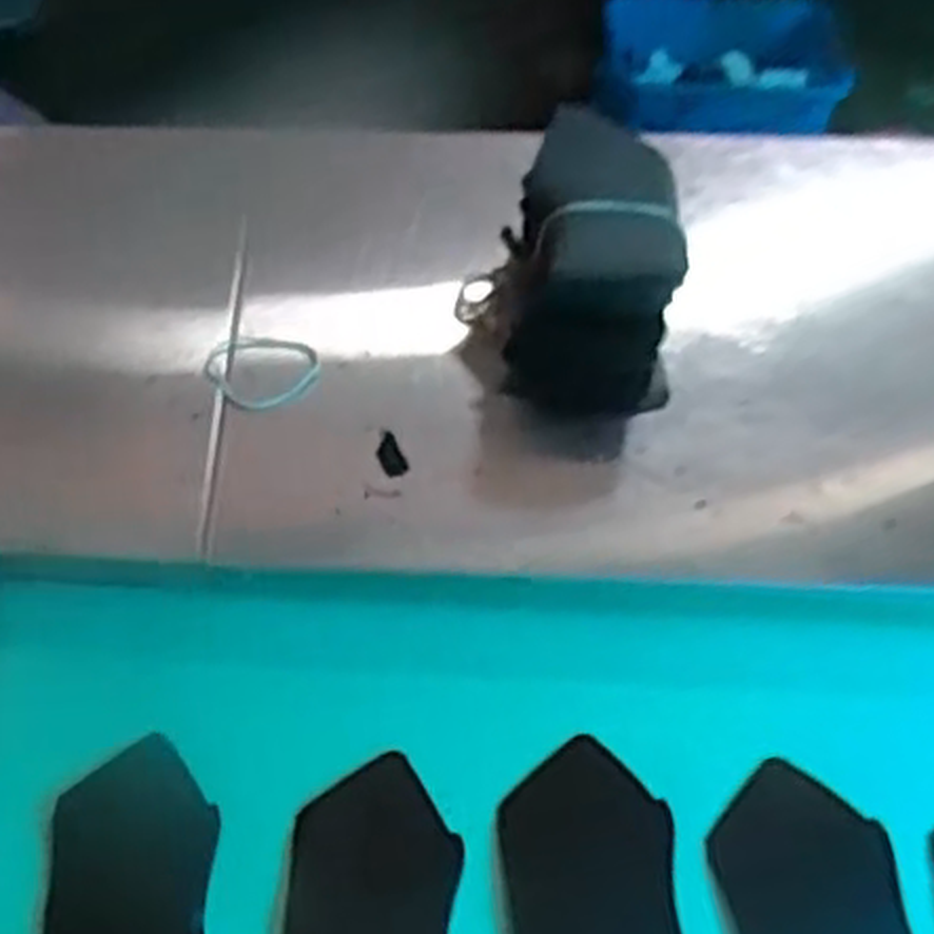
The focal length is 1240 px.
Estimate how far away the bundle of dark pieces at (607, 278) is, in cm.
66.3
